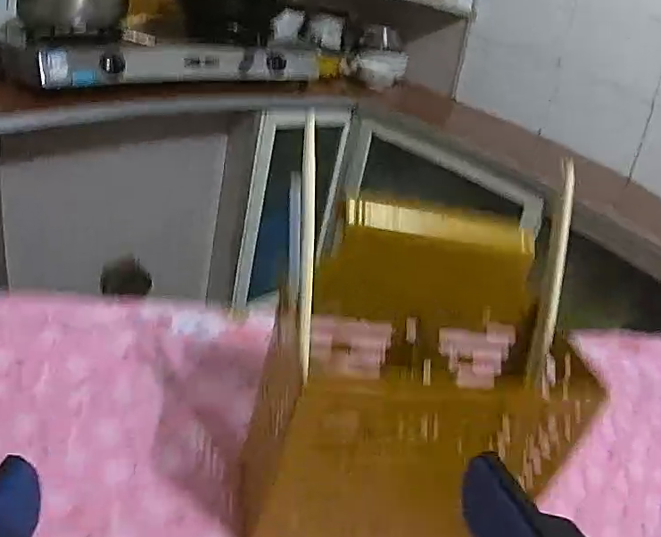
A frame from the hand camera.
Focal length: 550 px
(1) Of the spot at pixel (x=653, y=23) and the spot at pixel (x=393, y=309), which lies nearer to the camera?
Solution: Should be the spot at pixel (x=393, y=309).
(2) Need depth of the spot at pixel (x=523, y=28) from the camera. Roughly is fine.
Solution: Its depth is about 1.6 meters.
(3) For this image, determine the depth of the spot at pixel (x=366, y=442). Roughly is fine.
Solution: About 0.2 meters from the camera.
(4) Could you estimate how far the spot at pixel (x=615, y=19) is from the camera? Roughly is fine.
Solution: Roughly 1.4 meters from the viewpoint.
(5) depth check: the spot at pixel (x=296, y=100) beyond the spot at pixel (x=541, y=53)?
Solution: No
